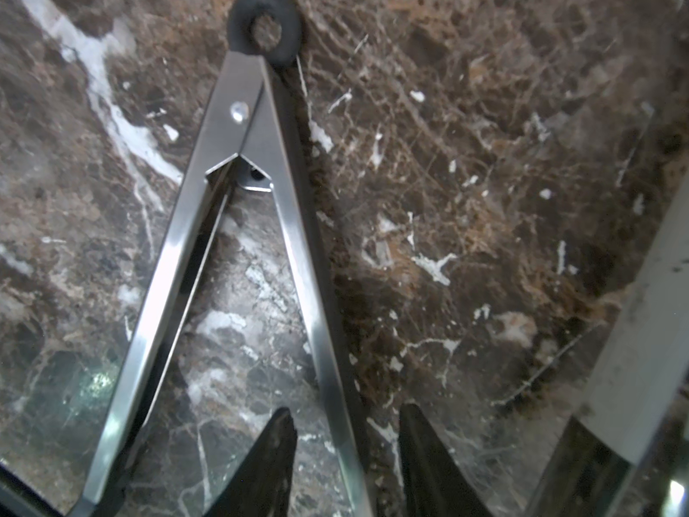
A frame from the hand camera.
Q: How far does the spot at pixel <681, 156> lie from the point of view of this shot?
A: 4.4 centimetres B: 2.2 centimetres C: 8.9 centimetres D: 1.1 centimetres
A: C: 8.9 centimetres
Q: How far does the spot at pixel <212, 17> lie from the point of view of this shot?
A: 5.3 centimetres B: 9.4 centimetres
A: B: 9.4 centimetres
Q: How far does the spot at pixel <569, 243> lie from the point of view of this shot?
A: 9.5 centimetres B: 19.7 centimetres C: 4.6 centimetres
A: A: 9.5 centimetres
Q: How far does the spot at pixel <527, 379> lie from the point of view of this shot?
A: 10.4 centimetres B: 34.0 centimetres C: 61.5 centimetres D: 18.8 centimetres
A: A: 10.4 centimetres
Q: How far does the spot at pixel <269, 191> lie from the point of view of this shot?
A: 19.4 centimetres B: 10.1 centimetres
A: B: 10.1 centimetres
Q: How far does the spot at pixel <405, 191> lie from the point of view of this shot?
A: 9.7 centimetres B: 4.7 centimetres C: 20.1 centimetres D: 41.6 centimetres
A: A: 9.7 centimetres
